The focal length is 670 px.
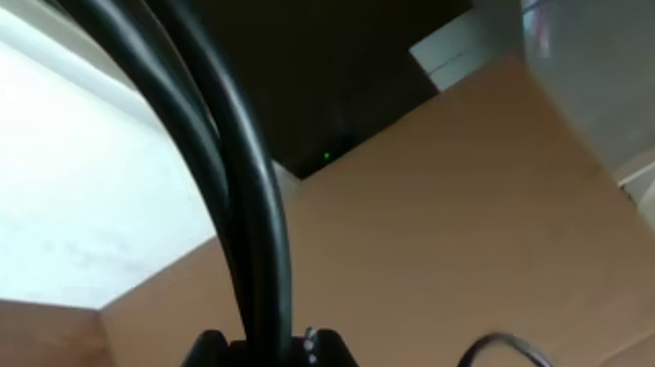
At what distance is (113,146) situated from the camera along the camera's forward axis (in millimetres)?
701

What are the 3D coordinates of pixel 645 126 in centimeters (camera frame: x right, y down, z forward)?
(111.4, -20.7, 243.0)

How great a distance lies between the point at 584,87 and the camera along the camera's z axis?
137.77 inches

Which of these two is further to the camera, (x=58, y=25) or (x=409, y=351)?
(x=409, y=351)

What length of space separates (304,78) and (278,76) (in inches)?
1.83

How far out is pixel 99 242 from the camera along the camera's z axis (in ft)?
2.871

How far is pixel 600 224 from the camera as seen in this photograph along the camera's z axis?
0.874 meters

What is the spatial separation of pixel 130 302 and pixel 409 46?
60.1cm

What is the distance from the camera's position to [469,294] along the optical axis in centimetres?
90.7

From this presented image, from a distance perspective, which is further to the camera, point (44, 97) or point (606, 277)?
point (606, 277)

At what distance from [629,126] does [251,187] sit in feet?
8.698

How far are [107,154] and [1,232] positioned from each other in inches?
6.34

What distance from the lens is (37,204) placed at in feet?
2.363

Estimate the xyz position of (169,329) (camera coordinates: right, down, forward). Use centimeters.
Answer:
(-24.7, 22.5, 103.9)

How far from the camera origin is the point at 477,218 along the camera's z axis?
0.918 meters

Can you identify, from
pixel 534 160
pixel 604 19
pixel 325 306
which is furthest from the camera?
pixel 604 19

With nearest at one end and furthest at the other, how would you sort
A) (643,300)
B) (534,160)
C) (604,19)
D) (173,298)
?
(643,300)
(534,160)
(173,298)
(604,19)

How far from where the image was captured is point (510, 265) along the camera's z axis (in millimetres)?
897

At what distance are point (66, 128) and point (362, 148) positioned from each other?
470 mm

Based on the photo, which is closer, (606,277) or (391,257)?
(606,277)

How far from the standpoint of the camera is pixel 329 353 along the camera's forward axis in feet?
0.281

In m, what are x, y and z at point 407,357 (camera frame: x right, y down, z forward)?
(0.104, 0.231, 0.921)

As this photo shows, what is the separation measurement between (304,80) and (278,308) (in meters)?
0.998
